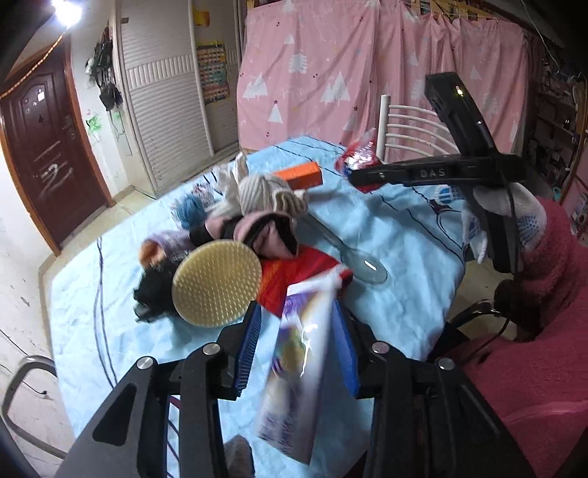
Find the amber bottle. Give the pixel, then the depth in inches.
Not in view

At which pixel can you see a large spoon, and how far away, in inches?
(x=364, y=265), 8.2 inches

Give a pixel on the blurred purple-and-white packet, and its distance along the optical axis in inches.
(x=298, y=368), 4.3 inches

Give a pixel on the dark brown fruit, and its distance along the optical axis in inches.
No dark brown fruit visible

